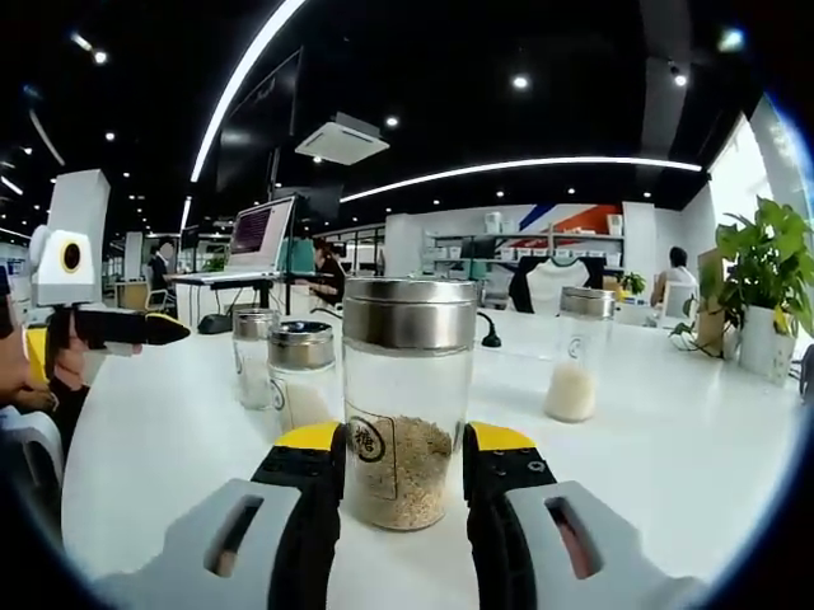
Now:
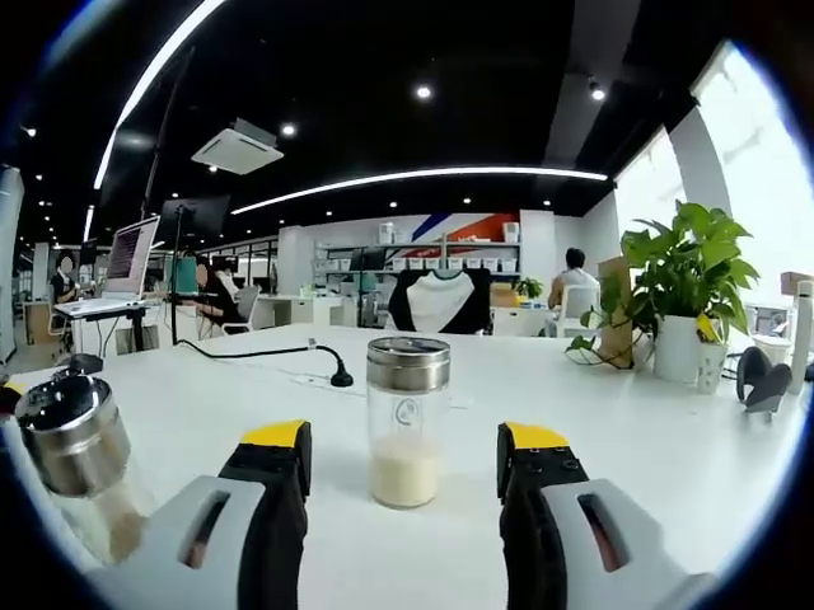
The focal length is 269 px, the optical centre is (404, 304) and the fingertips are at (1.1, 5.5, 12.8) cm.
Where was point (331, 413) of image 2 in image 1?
[484, 368]
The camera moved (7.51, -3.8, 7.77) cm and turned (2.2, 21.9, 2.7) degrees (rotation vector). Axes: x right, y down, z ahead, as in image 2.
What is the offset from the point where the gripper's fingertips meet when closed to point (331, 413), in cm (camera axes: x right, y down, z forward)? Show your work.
Match in image 1: (484, 368)
Lens distortion: too large to triangulate
Depth ≈ 30.8 cm
Right of the camera ≈ -9.2 cm
Down from the camera ≈ 13.6 cm
From the fingertips = (right, down, depth) - fingertips = (-9.2, 13.6, 30.8) - (1.1, 5.5, 12.8) = (-10.3, 8.1, 18.0) cm
Would closing now pinch that exact spot? no
